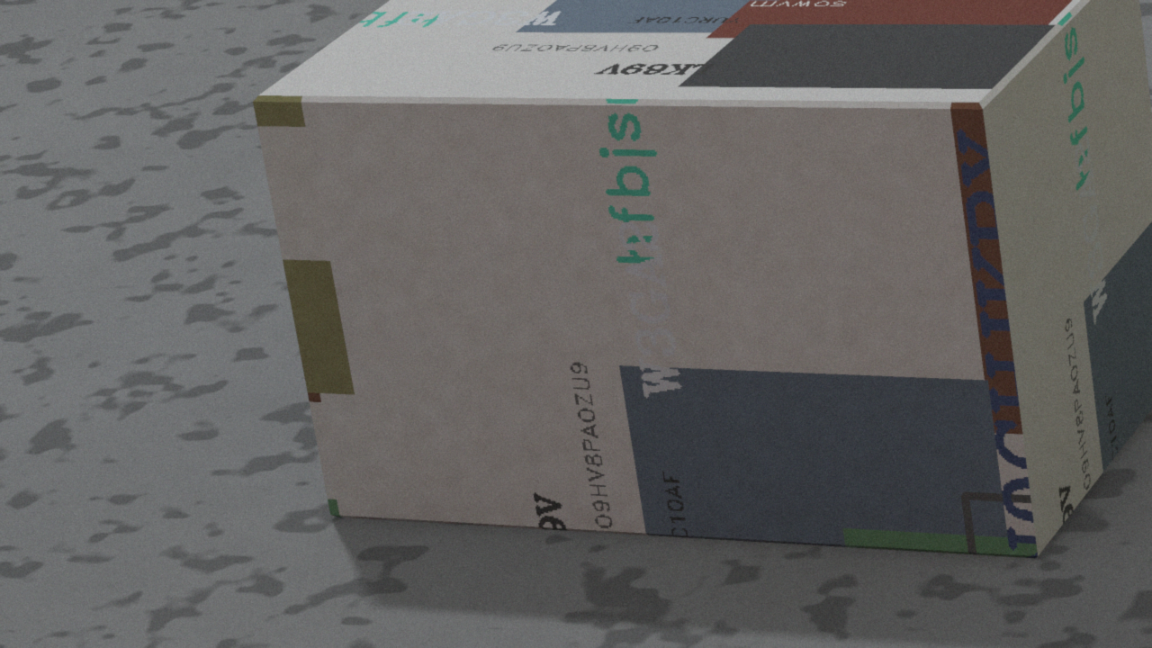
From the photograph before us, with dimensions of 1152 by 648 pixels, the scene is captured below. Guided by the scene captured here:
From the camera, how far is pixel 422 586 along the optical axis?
0.708 m

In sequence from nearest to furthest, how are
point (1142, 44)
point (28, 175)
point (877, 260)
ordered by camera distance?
1. point (877, 260)
2. point (1142, 44)
3. point (28, 175)

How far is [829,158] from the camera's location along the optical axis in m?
0.669

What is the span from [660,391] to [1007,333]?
0.062 m

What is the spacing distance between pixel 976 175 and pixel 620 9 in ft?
0.292

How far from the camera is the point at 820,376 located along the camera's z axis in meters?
0.685

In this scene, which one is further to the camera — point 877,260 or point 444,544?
point 444,544

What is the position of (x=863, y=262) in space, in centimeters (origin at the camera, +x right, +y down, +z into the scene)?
(4.4, -0.9, 67.4)

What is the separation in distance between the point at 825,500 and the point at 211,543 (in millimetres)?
110

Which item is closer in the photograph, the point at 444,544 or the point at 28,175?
the point at 444,544

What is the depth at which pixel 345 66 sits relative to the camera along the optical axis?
0.719 m

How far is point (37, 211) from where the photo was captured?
0.909m

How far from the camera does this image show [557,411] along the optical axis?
71.0cm

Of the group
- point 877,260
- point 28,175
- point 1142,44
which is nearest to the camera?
point 877,260

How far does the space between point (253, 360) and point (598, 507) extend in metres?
0.119

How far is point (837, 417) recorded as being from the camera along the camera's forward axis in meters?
0.687

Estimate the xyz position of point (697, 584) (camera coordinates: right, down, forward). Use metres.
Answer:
(0.019, 0.041, 0.693)

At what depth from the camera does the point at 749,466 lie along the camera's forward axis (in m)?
0.698

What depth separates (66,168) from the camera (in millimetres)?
933

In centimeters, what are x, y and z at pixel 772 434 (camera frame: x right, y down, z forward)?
(3.1, 1.7, 69.3)

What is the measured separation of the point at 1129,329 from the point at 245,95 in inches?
11.75

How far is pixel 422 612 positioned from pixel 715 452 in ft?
0.175

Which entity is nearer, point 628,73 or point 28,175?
point 628,73
